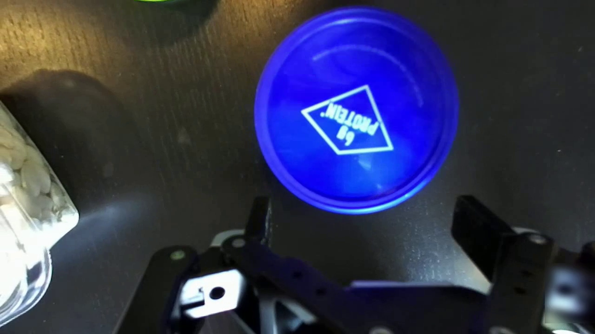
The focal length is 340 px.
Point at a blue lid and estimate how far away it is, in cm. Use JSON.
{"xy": [356, 105], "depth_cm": 14.5}
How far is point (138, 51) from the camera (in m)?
0.200
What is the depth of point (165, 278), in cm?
9.7
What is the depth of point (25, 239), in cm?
15.2
